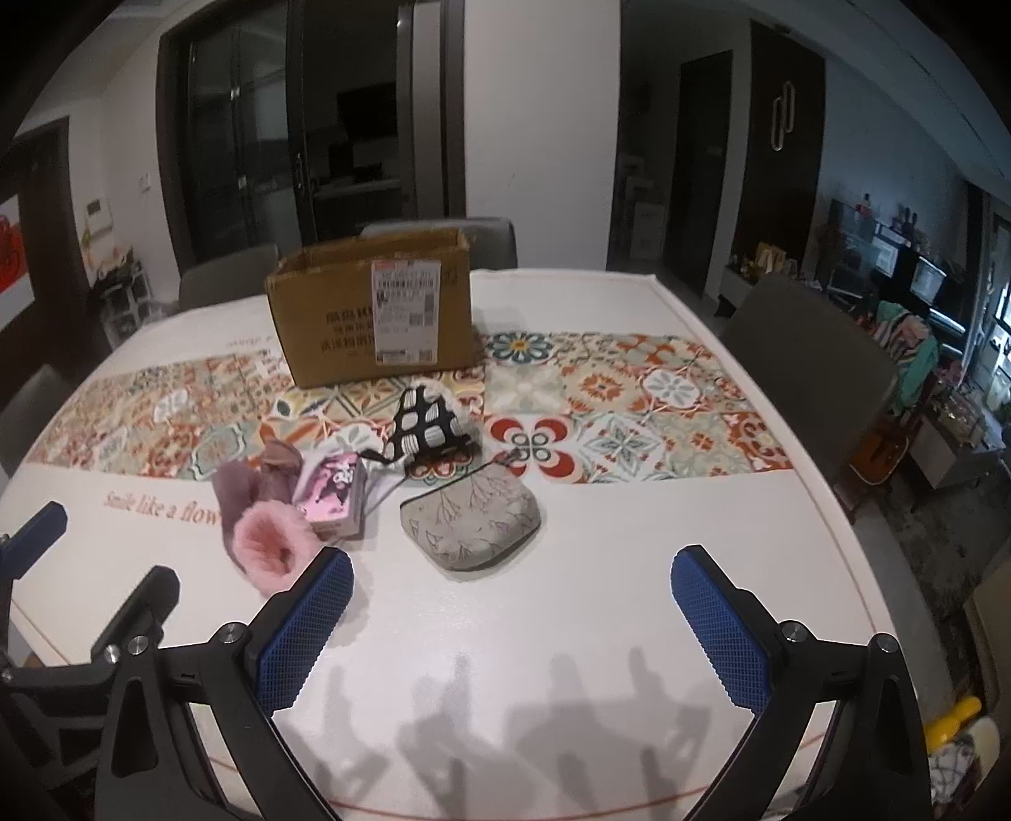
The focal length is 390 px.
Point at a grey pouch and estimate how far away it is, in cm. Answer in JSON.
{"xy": [465, 523], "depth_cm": 28.3}
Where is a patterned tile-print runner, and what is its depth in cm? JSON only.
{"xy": [587, 406], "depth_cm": 41.1}
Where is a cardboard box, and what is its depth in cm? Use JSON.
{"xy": [359, 306], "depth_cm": 38.1}
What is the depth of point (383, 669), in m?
0.208
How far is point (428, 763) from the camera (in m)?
0.163
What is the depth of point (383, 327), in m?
0.403
